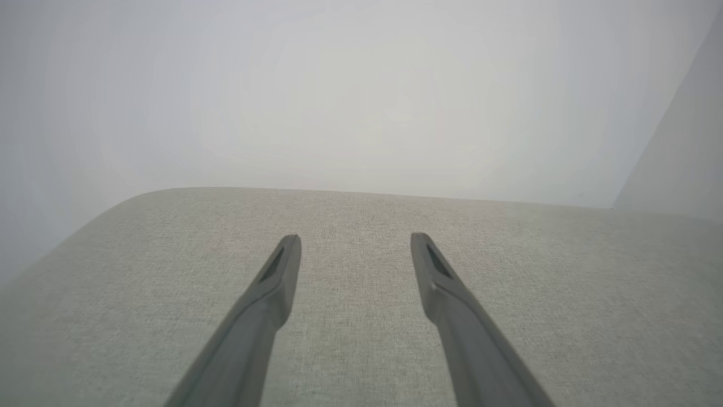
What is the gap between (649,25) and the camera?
0.493m

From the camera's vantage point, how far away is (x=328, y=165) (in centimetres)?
59.3

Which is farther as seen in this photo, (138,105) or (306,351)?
(138,105)

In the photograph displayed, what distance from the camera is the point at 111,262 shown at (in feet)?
0.908

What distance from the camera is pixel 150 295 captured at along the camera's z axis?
0.238 meters

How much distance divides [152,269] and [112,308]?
0.154ft

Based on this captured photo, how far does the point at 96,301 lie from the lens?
0.760 feet

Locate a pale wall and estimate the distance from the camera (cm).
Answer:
(362,85), 52.2 cm

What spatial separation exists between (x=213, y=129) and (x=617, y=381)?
0.652m

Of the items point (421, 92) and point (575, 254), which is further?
point (421, 92)

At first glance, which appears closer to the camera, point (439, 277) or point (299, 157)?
point (439, 277)

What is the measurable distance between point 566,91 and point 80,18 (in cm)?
90.1

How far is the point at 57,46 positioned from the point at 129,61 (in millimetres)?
131

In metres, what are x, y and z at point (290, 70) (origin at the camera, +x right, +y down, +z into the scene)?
(-0.131, -0.227, 0.505)

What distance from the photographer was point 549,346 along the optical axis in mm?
211

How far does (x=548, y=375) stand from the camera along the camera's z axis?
0.632 feet

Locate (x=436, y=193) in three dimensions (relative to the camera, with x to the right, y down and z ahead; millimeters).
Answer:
(170, -4, 635)

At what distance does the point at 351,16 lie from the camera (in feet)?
1.539
